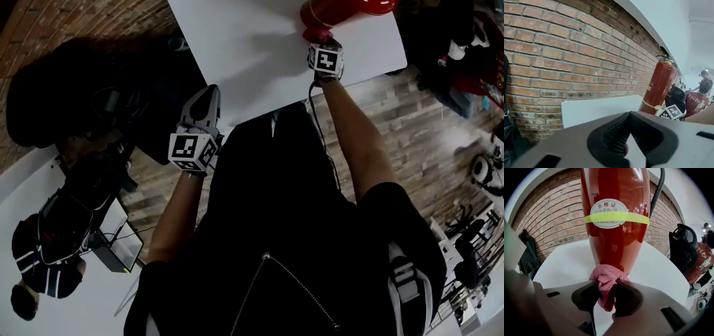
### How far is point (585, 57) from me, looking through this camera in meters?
Approximately 0.449 m.

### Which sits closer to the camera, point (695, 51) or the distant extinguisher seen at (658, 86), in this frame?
It looks like the distant extinguisher seen at (658, 86) is nearer.

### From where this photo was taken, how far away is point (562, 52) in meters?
0.377 m.

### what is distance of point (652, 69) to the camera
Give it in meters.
I'd say 0.878 m.

